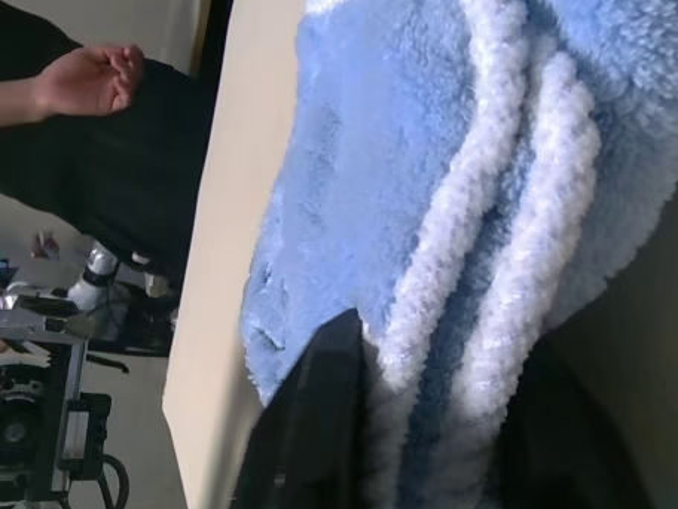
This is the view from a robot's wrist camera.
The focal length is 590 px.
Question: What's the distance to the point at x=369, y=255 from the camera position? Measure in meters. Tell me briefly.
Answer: Close to 0.126 m.

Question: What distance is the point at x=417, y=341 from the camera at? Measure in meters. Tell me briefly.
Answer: It's about 0.101 m away.

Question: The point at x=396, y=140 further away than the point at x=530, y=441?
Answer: yes

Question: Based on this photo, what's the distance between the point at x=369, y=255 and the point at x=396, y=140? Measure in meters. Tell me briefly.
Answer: I'd say 0.025 m.

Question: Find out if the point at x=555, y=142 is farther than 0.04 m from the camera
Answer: yes

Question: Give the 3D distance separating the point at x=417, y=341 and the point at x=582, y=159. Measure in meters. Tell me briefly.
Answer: Around 0.040 m.

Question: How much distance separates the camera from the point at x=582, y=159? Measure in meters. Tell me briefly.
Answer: The point at x=582, y=159 sits about 0.091 m away.

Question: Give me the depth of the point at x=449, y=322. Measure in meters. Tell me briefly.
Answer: The depth is 0.102 m.

